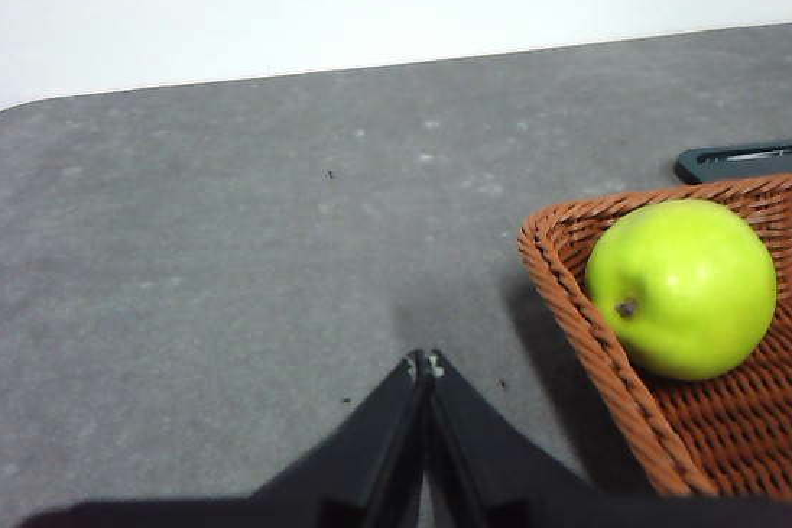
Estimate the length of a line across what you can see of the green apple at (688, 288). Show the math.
True size ≈ 7.3 cm
Edge pixels: (626, 214), (747, 358)
Size in pixels = √((747 − 626)² + (358 − 214)²) = 188 px
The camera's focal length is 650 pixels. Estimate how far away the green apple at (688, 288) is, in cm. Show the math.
Distance from the camera = focal length × true size ÷ size in pixels = 650 × 7.3 ÷ 188 = 25.2 cm
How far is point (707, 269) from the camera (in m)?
0.247
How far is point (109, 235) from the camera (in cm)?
45.2
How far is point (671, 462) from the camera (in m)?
0.189
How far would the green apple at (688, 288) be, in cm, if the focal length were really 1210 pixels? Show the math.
Distance from the camera = focal length × true size ÷ size in pixels = 1210 × 7.3 ÷ 188 = 47.0 cm
